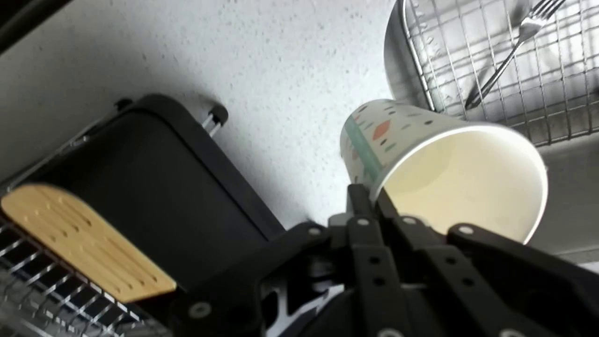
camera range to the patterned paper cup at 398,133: 0.163 meters
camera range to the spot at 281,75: 0.332 meters
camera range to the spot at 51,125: 0.427 meters
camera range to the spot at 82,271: 0.244 meters
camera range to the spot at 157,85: 0.364 meters
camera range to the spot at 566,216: 0.477 meters
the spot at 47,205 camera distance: 0.206 meters
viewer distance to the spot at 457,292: 0.084 meters
